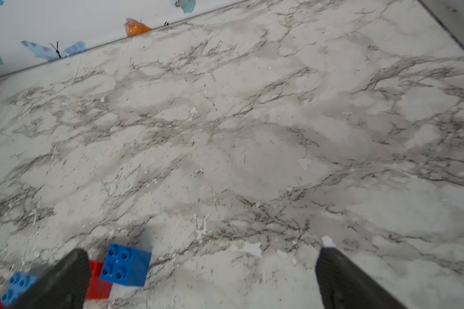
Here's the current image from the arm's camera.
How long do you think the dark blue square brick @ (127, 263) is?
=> 4.5 cm
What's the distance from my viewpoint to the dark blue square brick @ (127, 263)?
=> 23.9 cm
